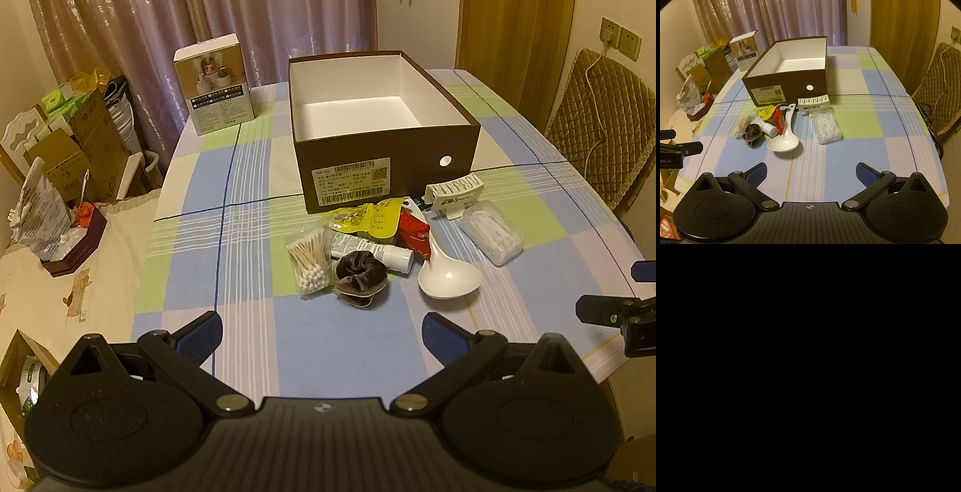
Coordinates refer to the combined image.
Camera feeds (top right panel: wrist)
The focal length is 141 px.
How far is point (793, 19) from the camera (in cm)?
117.8
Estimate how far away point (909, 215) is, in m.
0.040
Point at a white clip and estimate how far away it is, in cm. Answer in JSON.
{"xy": [813, 103], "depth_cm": 35.6}
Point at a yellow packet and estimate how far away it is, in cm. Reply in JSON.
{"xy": [765, 111], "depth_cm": 37.6}
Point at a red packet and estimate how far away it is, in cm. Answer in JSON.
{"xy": [778, 121], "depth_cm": 32.1}
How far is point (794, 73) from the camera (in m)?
0.331
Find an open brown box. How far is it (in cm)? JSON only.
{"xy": [791, 88], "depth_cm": 36.7}
